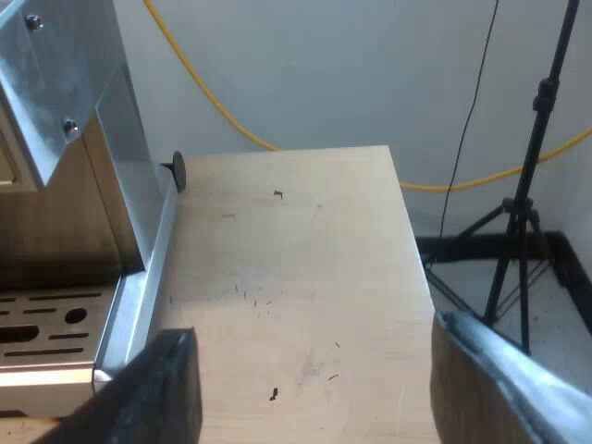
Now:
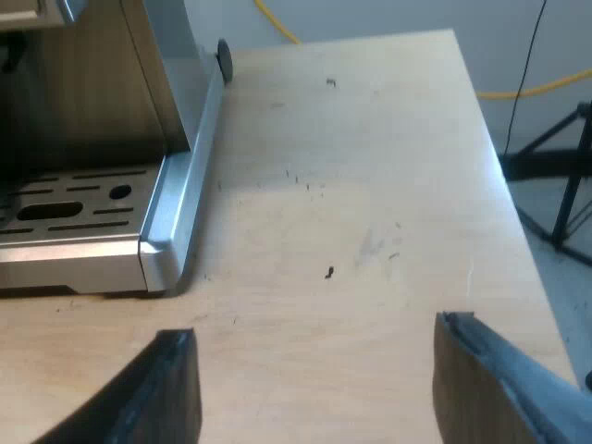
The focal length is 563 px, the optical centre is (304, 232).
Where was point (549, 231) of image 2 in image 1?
[481, 314]
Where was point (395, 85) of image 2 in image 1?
[336, 201]
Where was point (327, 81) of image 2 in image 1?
[275, 193]
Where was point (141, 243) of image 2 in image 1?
[95, 371]
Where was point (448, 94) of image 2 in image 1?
[383, 213]
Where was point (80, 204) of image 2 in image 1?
[36, 328]
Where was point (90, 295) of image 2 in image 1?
[41, 418]
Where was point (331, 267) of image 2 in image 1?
[275, 389]
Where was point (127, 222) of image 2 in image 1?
[82, 349]
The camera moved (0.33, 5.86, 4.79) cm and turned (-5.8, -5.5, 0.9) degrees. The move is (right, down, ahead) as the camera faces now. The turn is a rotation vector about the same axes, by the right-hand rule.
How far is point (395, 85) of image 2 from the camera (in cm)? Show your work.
Match in image 1: (336, 201)
Lens distortion: small
Without the rotation = (336, 201) rotated by (5.8, 5.5, -0.9) degrees = (390, 142)
Shift in y = 142 - 85 = 57 px
Pixels from centre = 142 - 232 = -90 px
Depth = (focal length · move down - pixels from centre · move ahead) / shift = (563 · 5.86 - (-90) · 4.79) / 57 = (3299.18 - (-431.1)) / 57 = 3730.28 / 57 = 65.4 cm
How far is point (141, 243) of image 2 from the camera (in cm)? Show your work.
Match in image 1: (95, 371)
Lens distortion: small
Without the rotation = (95, 371) rotated by (5.8, 5.5, -0.9) degrees = (160, 311)
Shift in y = 311 - 243 = 68 px
Pixels from centre = 311 - 232 = 79 px
Depth = (focal length · move down - pixels from centre · move ahead) / shift = (563 · 5.86 - 79 · 4.79) / 68 = (3299.18 - 378.41) / 68 = 2920.77 / 68 = 43.0 cm
